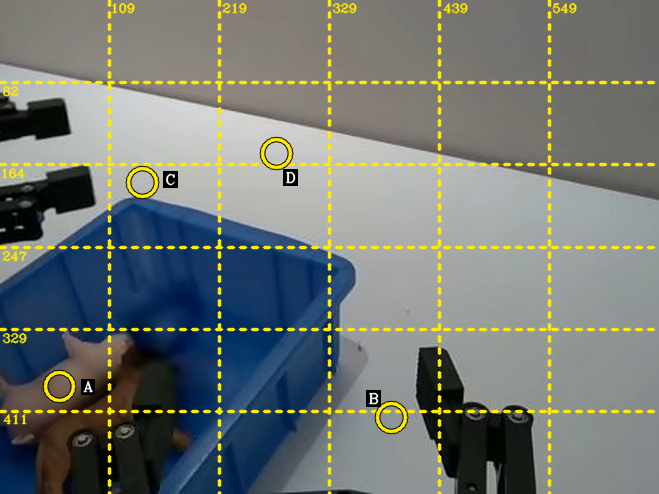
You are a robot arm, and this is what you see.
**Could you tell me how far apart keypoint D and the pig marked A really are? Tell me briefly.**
Around 33.4 cm, point to point.

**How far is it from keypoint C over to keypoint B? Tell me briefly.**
Around 33.5 cm.

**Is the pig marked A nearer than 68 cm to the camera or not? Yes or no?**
yes

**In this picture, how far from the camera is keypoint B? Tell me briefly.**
Keypoint B sits about 33.5 cm away.

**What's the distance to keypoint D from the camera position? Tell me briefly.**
Keypoint D sits about 57.9 cm away.

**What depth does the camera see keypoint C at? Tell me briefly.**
54.1 cm or so.

